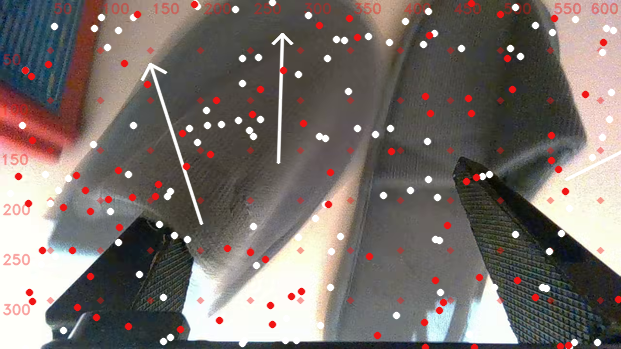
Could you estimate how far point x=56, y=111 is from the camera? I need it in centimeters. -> 14.9 centimetres
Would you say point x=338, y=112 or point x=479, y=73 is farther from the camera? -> point x=479, y=73
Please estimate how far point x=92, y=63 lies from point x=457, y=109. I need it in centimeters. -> 20.8 centimetres
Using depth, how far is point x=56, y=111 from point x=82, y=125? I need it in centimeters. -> 1.4 centimetres
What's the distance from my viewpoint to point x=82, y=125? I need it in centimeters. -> 16.3 centimetres
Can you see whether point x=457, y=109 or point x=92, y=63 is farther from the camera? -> point x=457, y=109
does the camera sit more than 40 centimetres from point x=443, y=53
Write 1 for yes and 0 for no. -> 0
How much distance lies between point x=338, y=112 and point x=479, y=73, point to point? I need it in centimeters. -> 9.9 centimetres
